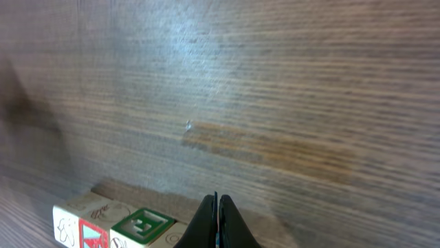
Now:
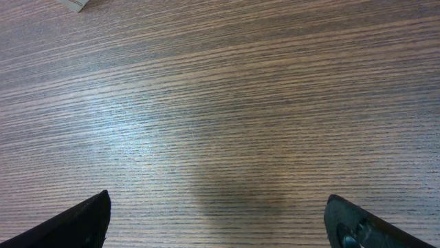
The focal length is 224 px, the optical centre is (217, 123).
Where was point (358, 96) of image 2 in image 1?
out of view
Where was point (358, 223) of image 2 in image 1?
on the gripper
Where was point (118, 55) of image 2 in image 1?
out of view
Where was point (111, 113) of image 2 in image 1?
out of view
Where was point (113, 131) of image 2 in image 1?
out of view
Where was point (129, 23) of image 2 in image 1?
out of view
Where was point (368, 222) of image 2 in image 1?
on the gripper
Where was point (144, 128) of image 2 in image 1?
out of view
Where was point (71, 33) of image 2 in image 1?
out of view
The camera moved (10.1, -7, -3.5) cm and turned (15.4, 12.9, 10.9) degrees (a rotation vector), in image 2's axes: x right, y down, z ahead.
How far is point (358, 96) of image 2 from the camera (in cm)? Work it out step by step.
Match in image 1: out of view, so can't triangulate
Depth ≈ 12.3 cm
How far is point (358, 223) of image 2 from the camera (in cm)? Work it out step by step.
Match in image 1: it moves with the camera, so can't triangulate
Depth ≈ 7.3 cm
